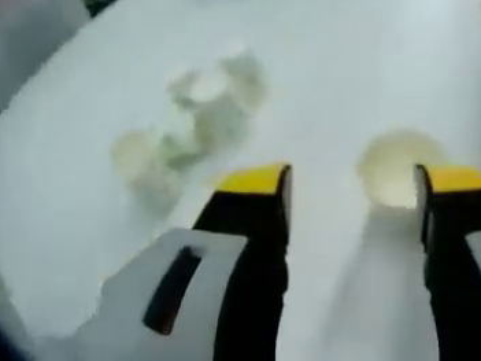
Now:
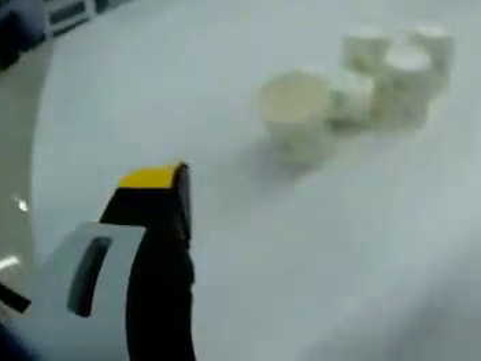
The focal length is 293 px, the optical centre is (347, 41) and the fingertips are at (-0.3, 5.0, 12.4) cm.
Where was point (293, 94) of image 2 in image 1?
[129, 153]
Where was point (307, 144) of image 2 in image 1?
[160, 187]
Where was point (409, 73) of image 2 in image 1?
[210, 102]
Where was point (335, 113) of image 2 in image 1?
[170, 154]
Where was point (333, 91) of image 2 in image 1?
[162, 136]
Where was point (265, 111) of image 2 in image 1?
[115, 172]
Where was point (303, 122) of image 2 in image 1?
[140, 173]
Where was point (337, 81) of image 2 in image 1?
[165, 126]
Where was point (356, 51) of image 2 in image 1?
[175, 92]
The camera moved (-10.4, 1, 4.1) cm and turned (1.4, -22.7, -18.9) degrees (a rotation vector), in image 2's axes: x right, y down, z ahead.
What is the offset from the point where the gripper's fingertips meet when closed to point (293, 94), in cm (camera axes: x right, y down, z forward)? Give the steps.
Same point in image 1: (129, 153)
Lens distortion: too large to triangulate
Estimated depth ≈ 26.6 cm
Right of the camera ≈ -5.0 cm
Down from the camera ≈ 5.0 cm
Offset = (right, down, depth) − fingertips = (-5.0, 5.0, 26.6) − (-0.3, 5.0, 12.4) = (-4.7, 0.0, 14.2) cm
If I closed now, would that point be between the fingertips? no
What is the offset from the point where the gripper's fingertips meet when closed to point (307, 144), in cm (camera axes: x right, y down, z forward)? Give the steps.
Same point in image 1: (160, 187)
Lens distortion: too large to triangulate
Estimated depth ≈ 25.7 cm
Right of the camera ≈ -3.7 cm
Down from the camera ≈ 9.5 cm
Offset = (right, down, depth) − fingertips = (-3.7, 9.5, 25.7) − (-0.3, 5.0, 12.4) = (-3.4, 4.5, 13.3) cm
If I closed now, would that point be between the fingertips? no
